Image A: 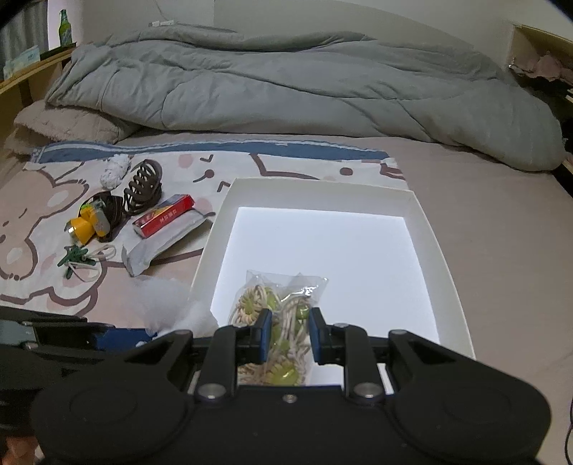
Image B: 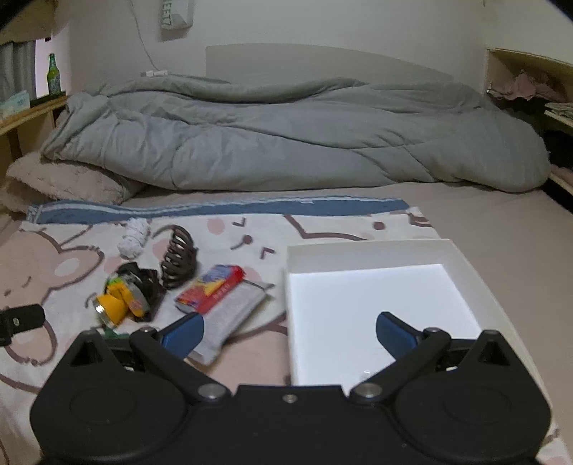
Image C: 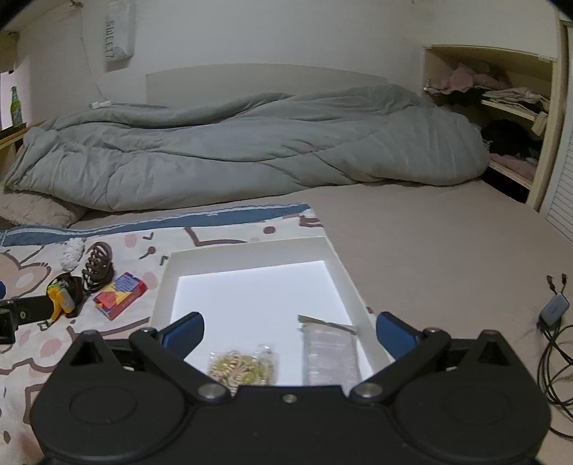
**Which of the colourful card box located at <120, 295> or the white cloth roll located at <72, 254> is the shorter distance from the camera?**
The colourful card box.

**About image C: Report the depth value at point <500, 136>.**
89.9 centimeters.

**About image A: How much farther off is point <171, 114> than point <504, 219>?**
12.8 centimeters.

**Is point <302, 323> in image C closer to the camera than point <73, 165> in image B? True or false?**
True.

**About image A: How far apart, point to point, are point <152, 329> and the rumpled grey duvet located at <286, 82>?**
64.1 centimeters.

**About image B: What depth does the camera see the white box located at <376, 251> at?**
38.9 centimeters.

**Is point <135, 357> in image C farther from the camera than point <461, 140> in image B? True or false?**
False.

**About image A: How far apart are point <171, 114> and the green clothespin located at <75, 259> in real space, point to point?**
45.3 centimeters.

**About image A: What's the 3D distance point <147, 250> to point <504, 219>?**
66.7 centimeters.

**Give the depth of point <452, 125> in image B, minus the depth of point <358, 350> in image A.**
64.7 centimeters.

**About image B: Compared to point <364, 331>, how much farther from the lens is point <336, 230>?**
16.1 centimeters.

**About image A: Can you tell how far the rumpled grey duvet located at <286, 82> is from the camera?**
58.1 centimeters.

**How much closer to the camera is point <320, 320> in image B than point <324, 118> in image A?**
26.9 centimeters.

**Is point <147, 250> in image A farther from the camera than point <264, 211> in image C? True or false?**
False.

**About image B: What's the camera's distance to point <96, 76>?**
79.4 centimeters.

